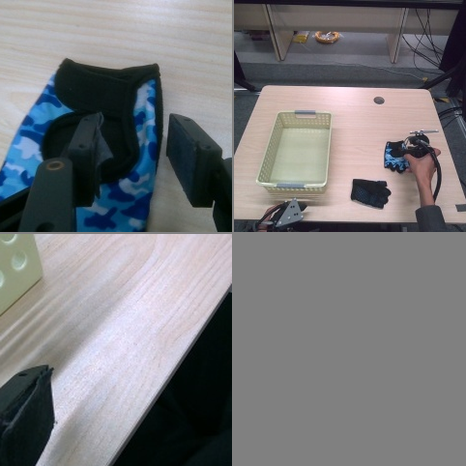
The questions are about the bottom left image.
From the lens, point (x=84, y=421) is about 117 millimeters away.
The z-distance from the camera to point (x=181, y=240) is 173 millimeters.
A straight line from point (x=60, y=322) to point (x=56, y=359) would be 22 millimeters long.
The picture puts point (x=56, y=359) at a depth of 132 millimeters.
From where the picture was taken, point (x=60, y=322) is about 142 millimeters away.
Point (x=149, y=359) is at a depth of 132 millimeters.
